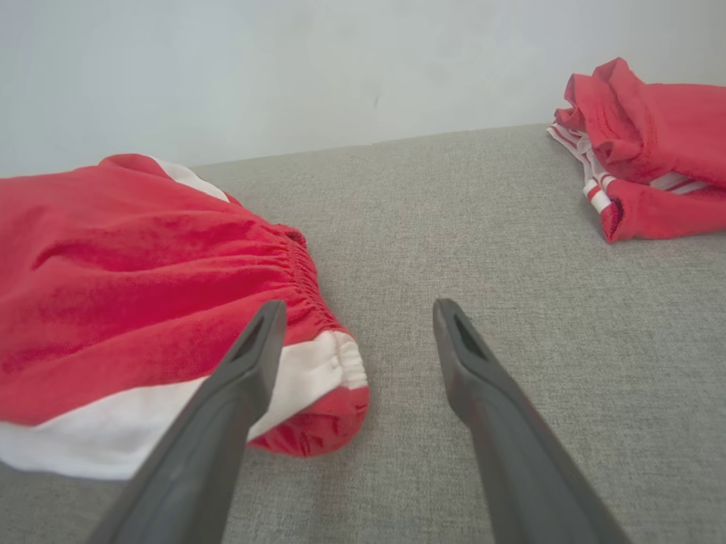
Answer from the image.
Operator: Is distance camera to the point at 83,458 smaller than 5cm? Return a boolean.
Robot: false
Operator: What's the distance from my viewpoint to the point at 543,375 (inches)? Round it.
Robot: 6in
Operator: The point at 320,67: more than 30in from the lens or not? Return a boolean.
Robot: false
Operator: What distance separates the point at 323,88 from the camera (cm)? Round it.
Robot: 49cm
